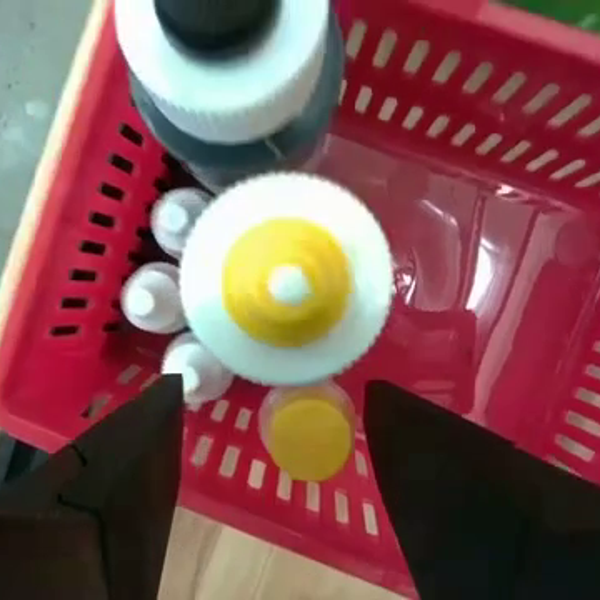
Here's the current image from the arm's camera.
Approaching the small white-capped bottle at (190,360) to sweep it over to the yellow cap at (285,280): come at it from the left or right, in camera terms?
left

To slide the small white-capped bottle at (190,360) away from the centre of the photo, which side of it should I push, left or right?
right

